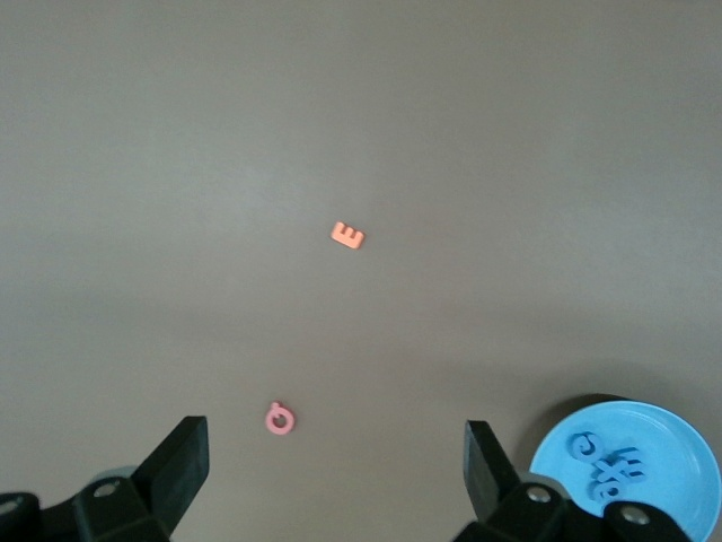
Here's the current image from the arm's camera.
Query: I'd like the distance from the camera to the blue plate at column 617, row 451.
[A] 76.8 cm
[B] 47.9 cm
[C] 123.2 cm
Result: [B]
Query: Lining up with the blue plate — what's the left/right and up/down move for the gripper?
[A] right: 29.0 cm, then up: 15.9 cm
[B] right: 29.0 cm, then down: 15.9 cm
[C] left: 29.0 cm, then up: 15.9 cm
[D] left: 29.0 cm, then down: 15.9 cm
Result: [B]
